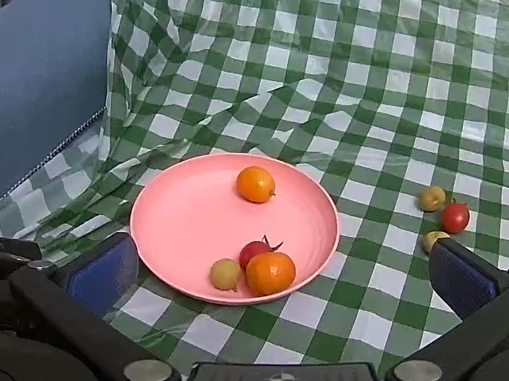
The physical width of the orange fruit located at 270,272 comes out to 41 mm.
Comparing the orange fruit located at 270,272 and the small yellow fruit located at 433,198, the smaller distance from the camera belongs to the orange fruit.
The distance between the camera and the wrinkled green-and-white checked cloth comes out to 671 mm.
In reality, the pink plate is 197 mm wide.
